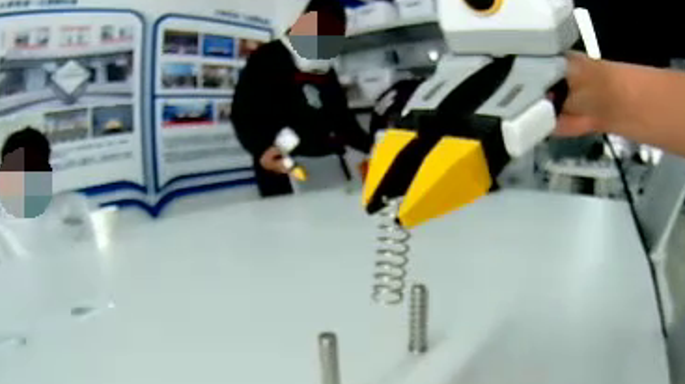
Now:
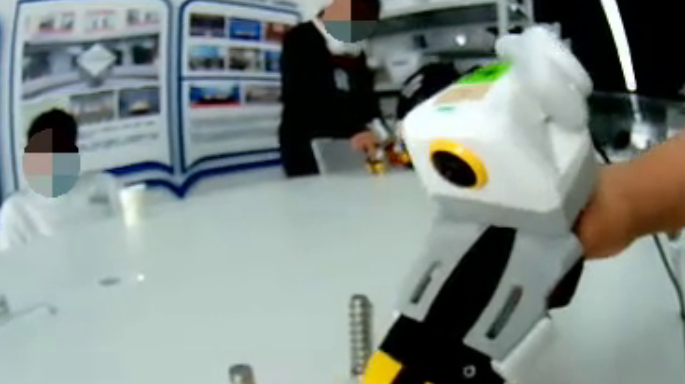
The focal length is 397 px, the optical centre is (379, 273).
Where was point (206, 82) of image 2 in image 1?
[179, 100]
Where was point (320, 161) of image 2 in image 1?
[293, 180]
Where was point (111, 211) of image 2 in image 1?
[83, 233]
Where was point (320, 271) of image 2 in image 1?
[291, 298]
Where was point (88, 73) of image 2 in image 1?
[62, 90]
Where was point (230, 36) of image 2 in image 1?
[203, 53]
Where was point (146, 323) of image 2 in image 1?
[117, 356]
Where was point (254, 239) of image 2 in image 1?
[226, 264]
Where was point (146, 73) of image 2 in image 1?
[120, 91]
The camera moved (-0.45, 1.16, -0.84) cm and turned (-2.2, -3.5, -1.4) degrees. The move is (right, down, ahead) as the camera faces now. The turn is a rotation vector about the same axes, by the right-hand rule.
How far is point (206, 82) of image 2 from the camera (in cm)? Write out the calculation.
In image 1: (179, 100)
Lens distortion: too large to triangulate
Estimated depth ≈ 205.3 cm
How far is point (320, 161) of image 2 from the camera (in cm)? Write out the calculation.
In image 1: (293, 180)
Lens distortion: small
With the camera's turn undone = (293, 180) rotated by (2.2, 3.5, 1.4) degrees = (320, 163)
Parallax in y = 163 − 161 = 2 px, too small to triangulate
Estimated depth ≈ 151.7 cm
